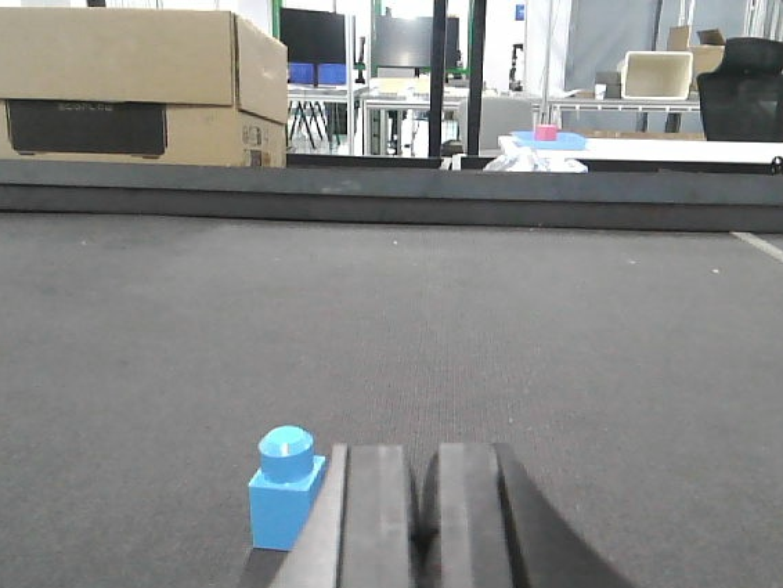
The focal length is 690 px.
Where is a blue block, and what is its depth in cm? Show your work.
Location: (285, 489)
Opposite edges: (269, 548), (299, 426)
Apparent size = sqrt((299 - 269)^2 + (548 - 426)^2) = 126 px
True size ≈ 6.2 cm
Depth = focal length * true size / apparent size = 690 * 6.2 / 126 = 34.0 cm
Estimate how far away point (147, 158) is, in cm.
103.3
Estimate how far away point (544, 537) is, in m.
0.088
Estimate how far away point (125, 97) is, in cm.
100.8
